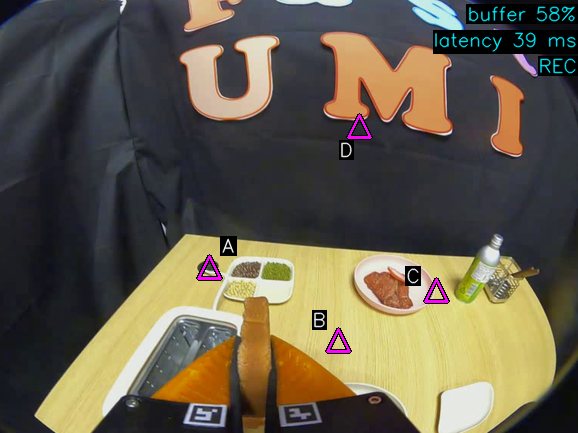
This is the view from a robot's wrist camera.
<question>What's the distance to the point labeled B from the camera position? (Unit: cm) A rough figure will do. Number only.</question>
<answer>40</answer>
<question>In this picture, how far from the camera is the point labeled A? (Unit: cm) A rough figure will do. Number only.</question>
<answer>58</answer>
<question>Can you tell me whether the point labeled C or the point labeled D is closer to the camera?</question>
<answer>point labeled C</answer>
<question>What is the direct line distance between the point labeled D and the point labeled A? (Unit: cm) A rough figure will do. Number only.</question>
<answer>58</answer>
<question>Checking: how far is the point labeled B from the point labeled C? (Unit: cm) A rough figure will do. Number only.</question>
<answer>31</answer>
